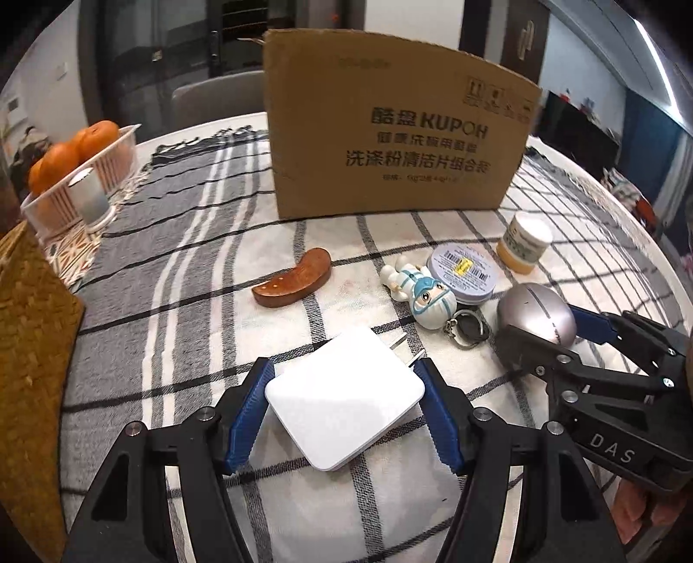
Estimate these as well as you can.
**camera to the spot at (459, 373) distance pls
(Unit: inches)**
Looks like 5.3 in.

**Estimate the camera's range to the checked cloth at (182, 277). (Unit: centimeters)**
I'd estimate 16.7 cm.

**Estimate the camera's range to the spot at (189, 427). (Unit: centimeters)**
6.5 cm, roughly.

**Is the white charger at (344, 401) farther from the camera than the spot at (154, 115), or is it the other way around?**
Looks like the spot at (154, 115).

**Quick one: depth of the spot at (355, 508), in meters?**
About 0.090 m.

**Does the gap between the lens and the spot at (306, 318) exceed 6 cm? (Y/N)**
Y.

